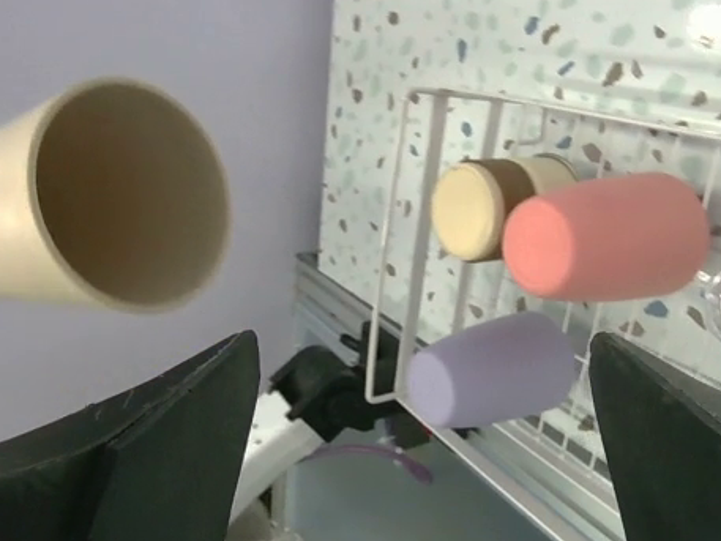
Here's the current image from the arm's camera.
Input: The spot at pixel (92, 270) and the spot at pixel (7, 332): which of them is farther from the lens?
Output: spot at pixel (7, 332)
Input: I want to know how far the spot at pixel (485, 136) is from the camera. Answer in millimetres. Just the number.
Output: 556
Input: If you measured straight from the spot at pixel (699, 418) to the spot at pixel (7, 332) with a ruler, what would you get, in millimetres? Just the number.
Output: 799
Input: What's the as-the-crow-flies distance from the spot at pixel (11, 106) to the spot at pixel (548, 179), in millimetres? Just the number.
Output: 560
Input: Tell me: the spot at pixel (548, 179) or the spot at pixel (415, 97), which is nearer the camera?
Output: spot at pixel (548, 179)
